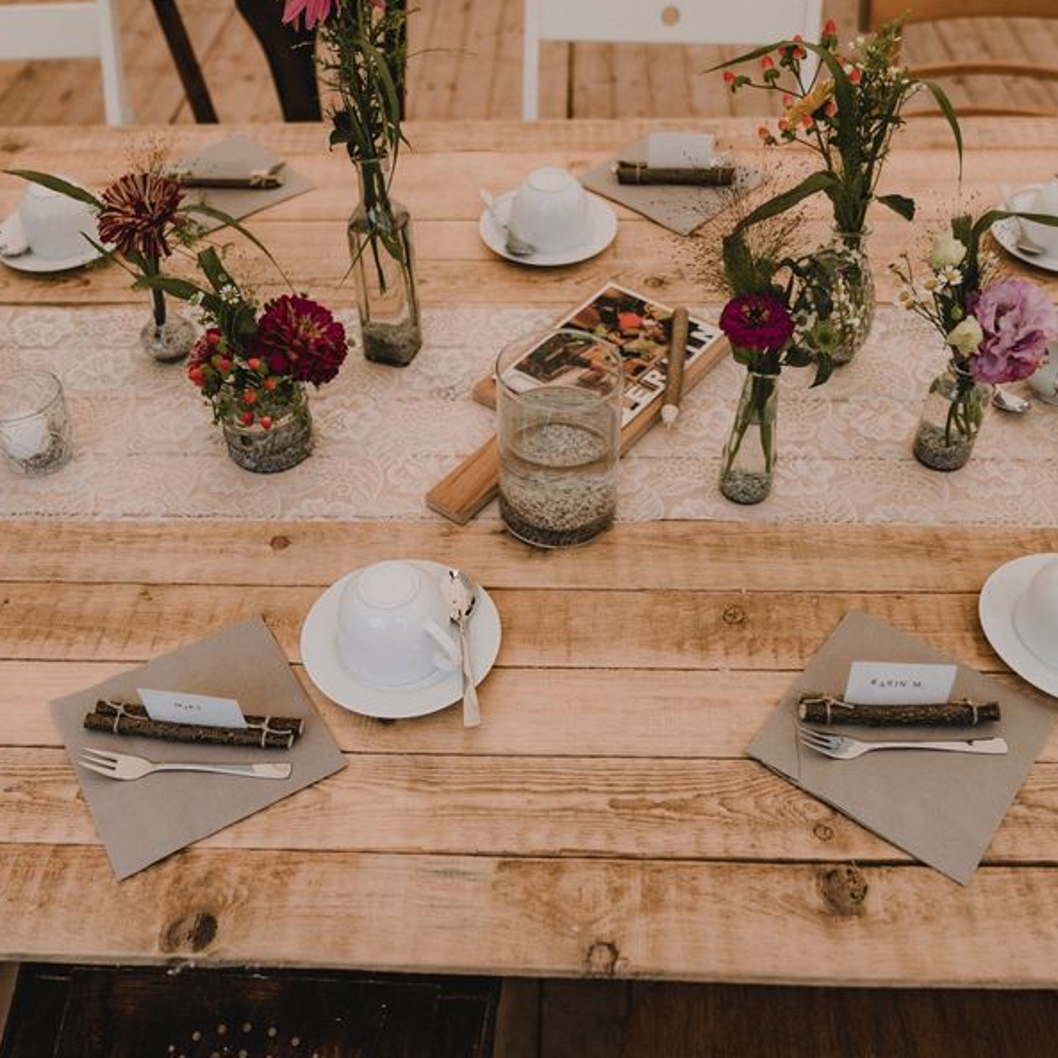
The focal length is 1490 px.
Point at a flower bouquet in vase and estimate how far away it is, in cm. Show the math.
Location: (844, 145)
Edge pixels: (830, 20), (851, 355)
Span in the image = sqrt((851 - 830)^2 + (355 - 20)^2) = 336 px
Actual span: about 25.9 cm
Distance from the camera = focal length * actual span / span in the image = 1490 * 25.9 / 336 = 114.9 cm
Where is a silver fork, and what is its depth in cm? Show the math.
Location: (147, 766)
Edge pixels: (77, 762), (289, 773)
Span in the image = sqrt((289 - 77)^2 + (773 - 762)^2) = 212 px
Actual span: about 14.7 cm
Distance from the camera = focal length * actual span / span in the image = 1490 * 14.7 / 212 = 103.3 cm
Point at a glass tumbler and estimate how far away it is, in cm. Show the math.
Location: (559, 436)
Edge pixels: (555, 546), (564, 329)
Span in the image = sqrt((564 - 555)^2 + (546 - 329)^2) = 217 px
Actual span: about 16.6 cm
Distance from the camera = focal length * actual span / span in the image = 1490 * 16.6 / 217 = 114.0 cm
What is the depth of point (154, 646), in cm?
111.4
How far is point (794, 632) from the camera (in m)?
1.103
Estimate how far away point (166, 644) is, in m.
1.114
